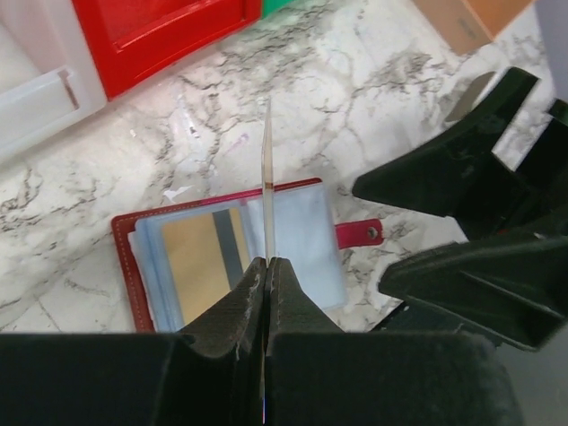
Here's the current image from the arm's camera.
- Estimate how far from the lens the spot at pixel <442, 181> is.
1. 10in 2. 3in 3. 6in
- 1
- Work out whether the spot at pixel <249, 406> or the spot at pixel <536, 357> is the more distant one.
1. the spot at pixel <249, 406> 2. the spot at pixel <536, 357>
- 2
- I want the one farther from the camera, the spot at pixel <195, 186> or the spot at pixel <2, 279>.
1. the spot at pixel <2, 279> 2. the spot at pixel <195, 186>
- 2
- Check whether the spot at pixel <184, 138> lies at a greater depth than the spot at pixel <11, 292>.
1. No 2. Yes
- 2
